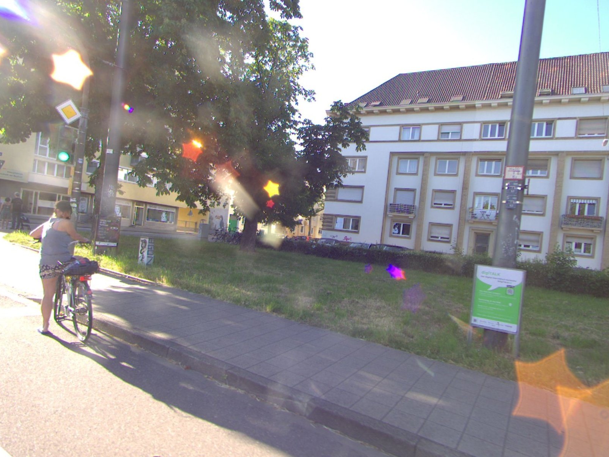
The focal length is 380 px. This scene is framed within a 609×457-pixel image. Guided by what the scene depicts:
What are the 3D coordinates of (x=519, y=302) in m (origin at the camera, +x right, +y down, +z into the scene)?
(3.06, 1.01, 5.22)

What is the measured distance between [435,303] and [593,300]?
11.2m

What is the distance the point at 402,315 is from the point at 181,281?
15.3ft

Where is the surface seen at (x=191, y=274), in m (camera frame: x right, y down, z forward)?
(-2.85, 1.11, 9.57)

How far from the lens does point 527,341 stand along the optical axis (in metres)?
6.36

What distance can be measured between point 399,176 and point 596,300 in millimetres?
24563

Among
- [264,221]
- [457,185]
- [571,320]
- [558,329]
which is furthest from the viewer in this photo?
[457,185]

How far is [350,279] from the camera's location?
1315 cm

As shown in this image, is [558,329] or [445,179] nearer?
[558,329]

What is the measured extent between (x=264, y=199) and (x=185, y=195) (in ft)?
21.9

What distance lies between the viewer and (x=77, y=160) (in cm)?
922

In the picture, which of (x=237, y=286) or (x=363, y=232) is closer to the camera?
(x=237, y=286)

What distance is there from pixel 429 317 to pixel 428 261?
13646mm

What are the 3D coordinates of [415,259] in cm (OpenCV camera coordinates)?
(622, 167, 2072)

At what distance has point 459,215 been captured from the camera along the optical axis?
35.1 m

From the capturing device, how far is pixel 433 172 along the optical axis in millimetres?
36605

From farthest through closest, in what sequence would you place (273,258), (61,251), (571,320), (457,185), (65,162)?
1. (65,162)
2. (457,185)
3. (273,258)
4. (571,320)
5. (61,251)

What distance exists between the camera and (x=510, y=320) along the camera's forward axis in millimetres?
5263

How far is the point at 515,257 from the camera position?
5334 millimetres

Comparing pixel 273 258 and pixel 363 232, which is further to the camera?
pixel 363 232

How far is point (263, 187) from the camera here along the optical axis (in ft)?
61.7

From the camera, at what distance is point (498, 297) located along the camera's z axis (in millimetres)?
5381

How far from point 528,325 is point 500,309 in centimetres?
298
